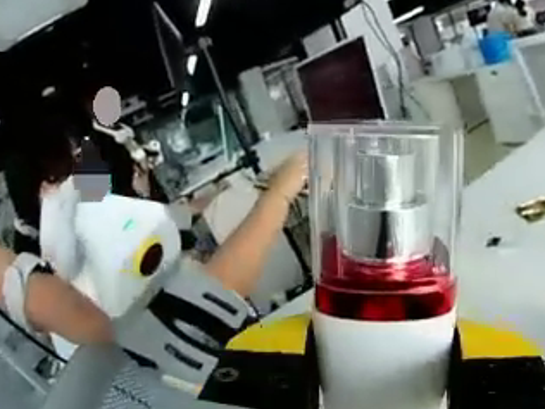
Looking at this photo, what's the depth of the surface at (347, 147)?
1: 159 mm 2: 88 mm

2

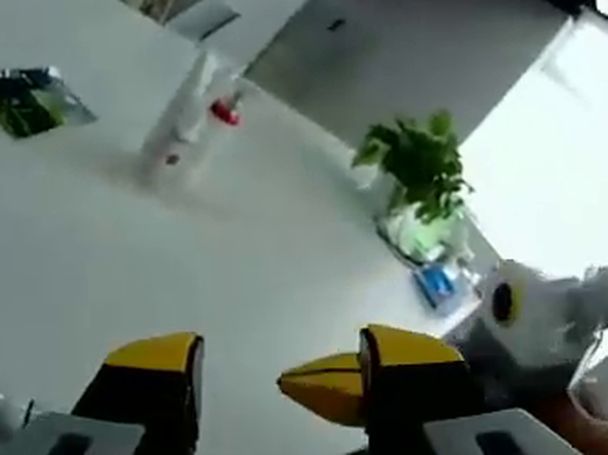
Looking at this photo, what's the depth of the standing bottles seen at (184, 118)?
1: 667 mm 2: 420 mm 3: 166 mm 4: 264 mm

2

